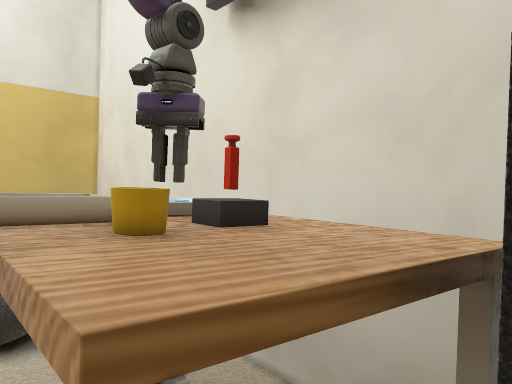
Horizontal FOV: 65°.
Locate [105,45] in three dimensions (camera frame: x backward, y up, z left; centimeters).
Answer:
(-344.0, 124.4, 127.8)

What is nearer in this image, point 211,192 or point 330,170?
point 330,170

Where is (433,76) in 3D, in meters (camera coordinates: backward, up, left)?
(-1.249, 0.356, -0.547)

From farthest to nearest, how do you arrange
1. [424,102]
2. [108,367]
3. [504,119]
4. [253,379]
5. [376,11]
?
[253,379], [376,11], [424,102], [504,119], [108,367]

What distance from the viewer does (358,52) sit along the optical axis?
4.797ft

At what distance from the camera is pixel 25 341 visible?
2.055m

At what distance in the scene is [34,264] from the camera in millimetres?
381

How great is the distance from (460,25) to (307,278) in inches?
45.16

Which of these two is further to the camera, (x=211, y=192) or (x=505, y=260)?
(x=211, y=192)

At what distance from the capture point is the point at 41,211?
697 millimetres

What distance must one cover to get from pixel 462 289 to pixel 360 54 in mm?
1037

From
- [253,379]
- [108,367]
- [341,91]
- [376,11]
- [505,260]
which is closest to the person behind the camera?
[108,367]

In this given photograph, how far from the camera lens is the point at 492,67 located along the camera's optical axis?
1.121 meters

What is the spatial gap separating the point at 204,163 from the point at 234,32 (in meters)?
0.697

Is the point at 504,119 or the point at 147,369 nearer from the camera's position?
the point at 147,369

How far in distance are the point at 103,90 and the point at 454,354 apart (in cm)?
324.7

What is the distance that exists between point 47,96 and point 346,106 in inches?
107.51

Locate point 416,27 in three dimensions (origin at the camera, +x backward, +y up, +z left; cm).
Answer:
(-129.3, 52.5, -51.2)

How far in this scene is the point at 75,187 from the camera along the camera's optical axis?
3.440m

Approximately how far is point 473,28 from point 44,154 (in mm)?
3156

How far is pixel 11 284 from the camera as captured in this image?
0.368m

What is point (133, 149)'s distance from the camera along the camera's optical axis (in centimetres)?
297.0

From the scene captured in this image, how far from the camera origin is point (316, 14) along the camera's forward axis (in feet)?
5.311
